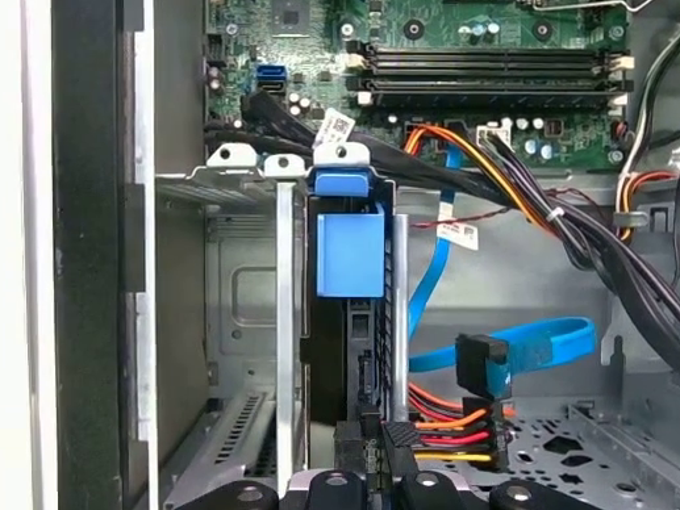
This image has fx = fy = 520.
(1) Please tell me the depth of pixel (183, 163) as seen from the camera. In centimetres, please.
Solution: 24
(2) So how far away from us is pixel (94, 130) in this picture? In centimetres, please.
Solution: 14
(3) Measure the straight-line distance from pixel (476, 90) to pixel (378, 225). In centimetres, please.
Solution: 16
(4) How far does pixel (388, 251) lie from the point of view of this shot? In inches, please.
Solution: 7
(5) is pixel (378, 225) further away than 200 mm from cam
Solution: No
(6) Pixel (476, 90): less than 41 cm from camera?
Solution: Yes
